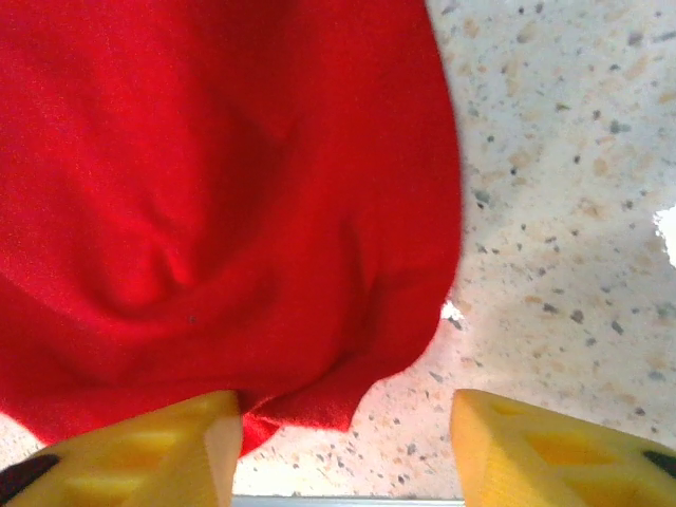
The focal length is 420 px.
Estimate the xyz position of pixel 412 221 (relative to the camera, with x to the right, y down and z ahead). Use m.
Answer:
(0.016, -0.008, 0.091)

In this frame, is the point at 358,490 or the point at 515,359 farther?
the point at 358,490

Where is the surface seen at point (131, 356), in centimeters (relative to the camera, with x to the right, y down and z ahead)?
(-6.7, 3.2, 13.2)

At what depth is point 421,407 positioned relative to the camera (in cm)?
11.3

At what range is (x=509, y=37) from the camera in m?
0.07

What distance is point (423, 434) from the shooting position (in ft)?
0.38

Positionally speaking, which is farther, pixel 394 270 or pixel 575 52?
pixel 394 270

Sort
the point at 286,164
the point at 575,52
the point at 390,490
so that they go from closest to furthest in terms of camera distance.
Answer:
1. the point at 575,52
2. the point at 286,164
3. the point at 390,490

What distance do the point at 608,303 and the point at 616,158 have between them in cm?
3.0

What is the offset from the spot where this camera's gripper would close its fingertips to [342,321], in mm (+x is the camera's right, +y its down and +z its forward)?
(-1, -19, 9)

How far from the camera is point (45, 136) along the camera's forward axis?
113mm

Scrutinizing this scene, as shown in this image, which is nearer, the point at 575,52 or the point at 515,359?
the point at 575,52

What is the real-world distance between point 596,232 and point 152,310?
0.11 meters

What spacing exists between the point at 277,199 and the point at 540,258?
5.9cm

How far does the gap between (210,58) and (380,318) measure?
0.07 metres

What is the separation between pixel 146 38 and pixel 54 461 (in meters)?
0.09

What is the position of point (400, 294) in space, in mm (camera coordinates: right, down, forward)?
(14, 9, 98)

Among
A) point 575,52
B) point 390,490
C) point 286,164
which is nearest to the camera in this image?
point 575,52

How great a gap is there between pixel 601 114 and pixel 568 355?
51 millimetres

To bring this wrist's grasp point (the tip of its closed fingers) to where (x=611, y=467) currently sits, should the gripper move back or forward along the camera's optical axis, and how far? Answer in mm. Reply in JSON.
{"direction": "back", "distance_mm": 33}

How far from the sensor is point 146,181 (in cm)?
10.6

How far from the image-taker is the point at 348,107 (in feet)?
0.28

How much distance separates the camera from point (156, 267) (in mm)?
115

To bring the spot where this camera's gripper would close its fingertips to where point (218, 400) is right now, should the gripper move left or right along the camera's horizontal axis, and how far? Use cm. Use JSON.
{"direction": "left", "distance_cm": 2.6}

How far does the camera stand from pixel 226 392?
0.09m

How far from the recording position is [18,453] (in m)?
0.24

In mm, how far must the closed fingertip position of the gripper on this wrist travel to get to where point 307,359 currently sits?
18
